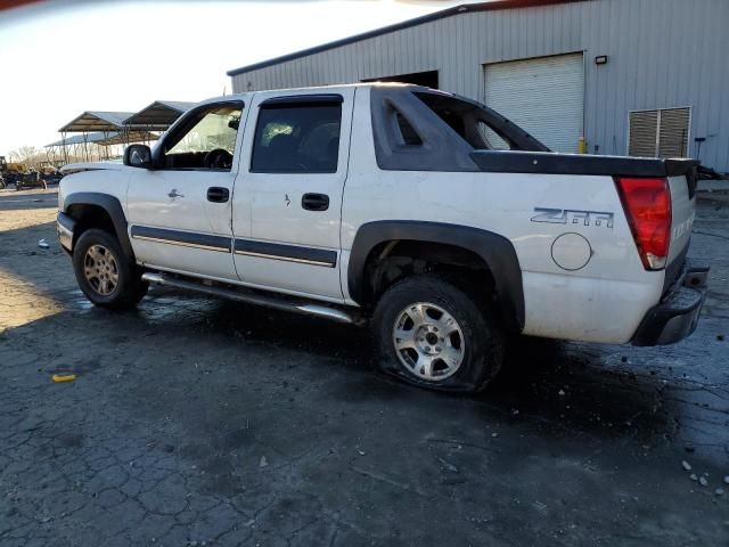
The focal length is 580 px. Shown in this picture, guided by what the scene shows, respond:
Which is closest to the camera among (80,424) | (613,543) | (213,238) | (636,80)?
(613,543)

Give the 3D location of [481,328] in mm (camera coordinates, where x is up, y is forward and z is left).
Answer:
(-327, 3408, -692)

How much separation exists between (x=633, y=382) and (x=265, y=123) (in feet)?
10.4

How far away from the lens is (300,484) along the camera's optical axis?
105 inches

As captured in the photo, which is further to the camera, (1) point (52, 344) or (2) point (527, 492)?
(1) point (52, 344)

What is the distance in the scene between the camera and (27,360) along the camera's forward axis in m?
4.34

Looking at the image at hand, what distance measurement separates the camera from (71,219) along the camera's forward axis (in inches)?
221

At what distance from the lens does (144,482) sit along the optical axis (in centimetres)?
271

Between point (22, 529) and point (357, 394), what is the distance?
6.22 ft

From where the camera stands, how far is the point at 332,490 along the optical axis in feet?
8.61

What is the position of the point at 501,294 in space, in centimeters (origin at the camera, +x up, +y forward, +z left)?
(-12, 326, -78)

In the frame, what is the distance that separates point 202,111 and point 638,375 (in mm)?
3941

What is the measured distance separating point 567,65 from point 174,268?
537 inches

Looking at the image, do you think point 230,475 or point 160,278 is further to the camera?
point 160,278

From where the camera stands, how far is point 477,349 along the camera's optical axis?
3.43 metres

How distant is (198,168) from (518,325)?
2980 mm

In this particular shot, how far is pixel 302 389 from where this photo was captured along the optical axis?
3.76 meters

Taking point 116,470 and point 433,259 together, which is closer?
point 116,470

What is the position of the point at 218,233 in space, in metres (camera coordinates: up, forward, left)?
(0.31, 4.44, 1.13)

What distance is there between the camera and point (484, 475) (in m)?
2.73

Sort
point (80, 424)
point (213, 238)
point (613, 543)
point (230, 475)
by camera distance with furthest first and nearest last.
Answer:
point (213, 238) → point (80, 424) → point (230, 475) → point (613, 543)

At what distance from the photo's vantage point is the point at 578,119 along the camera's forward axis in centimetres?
1548

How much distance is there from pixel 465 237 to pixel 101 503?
2242 mm
